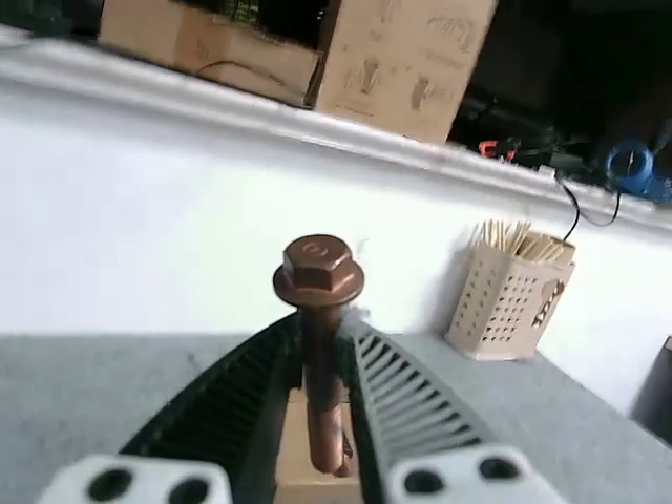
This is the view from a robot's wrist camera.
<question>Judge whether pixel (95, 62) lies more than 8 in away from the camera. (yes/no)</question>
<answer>yes</answer>
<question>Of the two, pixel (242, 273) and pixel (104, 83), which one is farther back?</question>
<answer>pixel (242, 273)</answer>
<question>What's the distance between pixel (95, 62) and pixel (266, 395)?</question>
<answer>approx. 14.4 in</answer>
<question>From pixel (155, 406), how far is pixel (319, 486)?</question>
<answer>approx. 7.0 in</answer>
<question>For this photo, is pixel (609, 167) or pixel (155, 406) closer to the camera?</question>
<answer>pixel (155, 406)</answer>
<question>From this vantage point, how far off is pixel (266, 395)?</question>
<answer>approx. 3.9 in</answer>
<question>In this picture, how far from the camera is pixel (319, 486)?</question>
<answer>approx. 12.1 in</answer>
